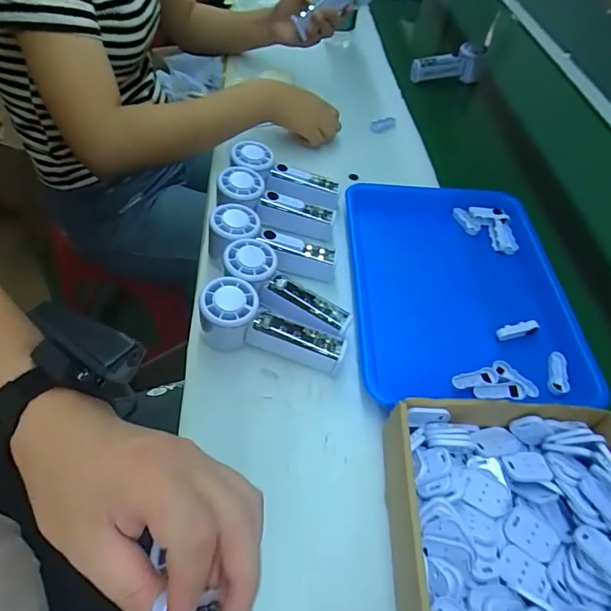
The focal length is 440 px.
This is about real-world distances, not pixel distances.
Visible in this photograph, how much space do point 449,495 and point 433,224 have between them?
0.39 metres

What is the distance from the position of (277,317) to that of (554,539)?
0.987 ft

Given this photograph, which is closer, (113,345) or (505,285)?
(113,345)

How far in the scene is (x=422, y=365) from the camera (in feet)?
2.29

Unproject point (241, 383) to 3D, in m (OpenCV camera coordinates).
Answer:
(-0.066, 0.079, 0.446)

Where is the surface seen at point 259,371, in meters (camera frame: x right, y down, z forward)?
(-0.047, 0.069, 0.452)

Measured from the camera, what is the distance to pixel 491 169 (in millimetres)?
1243

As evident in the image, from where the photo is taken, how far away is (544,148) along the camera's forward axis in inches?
46.64

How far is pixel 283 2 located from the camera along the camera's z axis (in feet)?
2.46

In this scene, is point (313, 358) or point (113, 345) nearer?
point (113, 345)

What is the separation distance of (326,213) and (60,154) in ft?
1.53

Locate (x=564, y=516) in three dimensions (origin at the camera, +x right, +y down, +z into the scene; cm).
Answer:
(21.2, 17.2, 35.7)

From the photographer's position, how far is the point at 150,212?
838 millimetres

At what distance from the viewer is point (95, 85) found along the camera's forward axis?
0.53 metres

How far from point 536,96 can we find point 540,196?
0.966 feet

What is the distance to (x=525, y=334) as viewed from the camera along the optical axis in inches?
19.86

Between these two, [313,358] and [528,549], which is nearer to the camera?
[528,549]

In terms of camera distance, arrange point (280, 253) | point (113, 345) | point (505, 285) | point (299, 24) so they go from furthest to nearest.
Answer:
point (299, 24)
point (505, 285)
point (280, 253)
point (113, 345)

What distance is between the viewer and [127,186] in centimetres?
78.7

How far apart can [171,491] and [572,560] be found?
31.9cm

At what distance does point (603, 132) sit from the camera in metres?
1.14

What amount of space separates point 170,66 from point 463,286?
135.4cm

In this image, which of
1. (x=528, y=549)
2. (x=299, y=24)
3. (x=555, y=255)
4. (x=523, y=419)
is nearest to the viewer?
(x=528, y=549)
